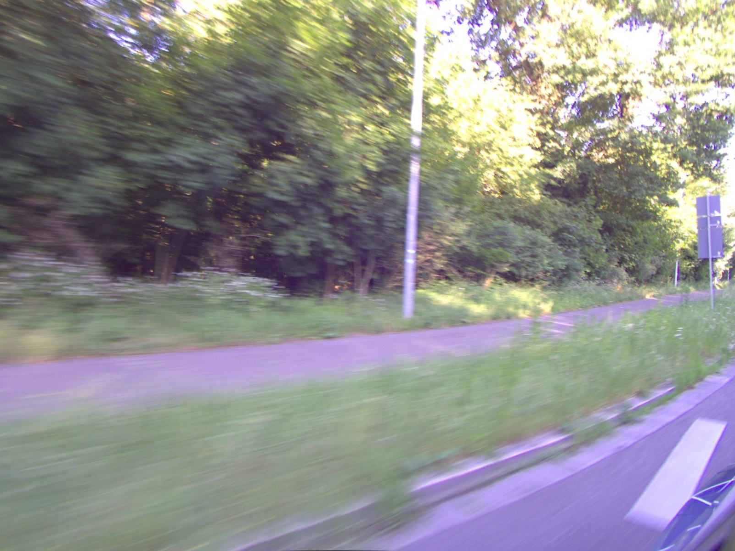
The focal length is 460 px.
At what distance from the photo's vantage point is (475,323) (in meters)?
10.8

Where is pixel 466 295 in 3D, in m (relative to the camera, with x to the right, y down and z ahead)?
(2.78, 0.55, 13.16)

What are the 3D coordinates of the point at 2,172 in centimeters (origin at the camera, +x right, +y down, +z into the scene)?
(-549, -148, 651)

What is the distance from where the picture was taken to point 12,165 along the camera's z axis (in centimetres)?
604

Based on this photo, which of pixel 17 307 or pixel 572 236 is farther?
pixel 572 236

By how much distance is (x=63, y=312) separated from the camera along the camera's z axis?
6376 mm

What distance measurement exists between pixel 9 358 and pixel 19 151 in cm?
387

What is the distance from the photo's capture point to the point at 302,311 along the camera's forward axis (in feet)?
29.8

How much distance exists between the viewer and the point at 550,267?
17908 mm

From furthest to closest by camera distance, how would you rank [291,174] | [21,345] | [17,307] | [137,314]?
1. [291,174]
2. [137,314]
3. [17,307]
4. [21,345]

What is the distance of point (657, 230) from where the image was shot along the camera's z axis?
27803 millimetres

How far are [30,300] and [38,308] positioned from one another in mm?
394

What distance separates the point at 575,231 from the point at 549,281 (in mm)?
3122

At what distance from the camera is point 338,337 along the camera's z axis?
801 centimetres

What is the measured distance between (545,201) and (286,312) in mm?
13954

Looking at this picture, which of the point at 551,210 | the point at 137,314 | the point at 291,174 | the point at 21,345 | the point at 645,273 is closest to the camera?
the point at 21,345

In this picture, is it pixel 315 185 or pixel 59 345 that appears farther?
pixel 315 185

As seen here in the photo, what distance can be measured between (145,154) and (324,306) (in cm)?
438

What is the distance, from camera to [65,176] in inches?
267

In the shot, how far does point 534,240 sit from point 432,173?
7993 mm

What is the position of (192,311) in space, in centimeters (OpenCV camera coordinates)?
(-311, 61, 788)

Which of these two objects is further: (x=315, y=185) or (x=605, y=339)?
(x=315, y=185)

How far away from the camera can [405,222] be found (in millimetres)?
10220
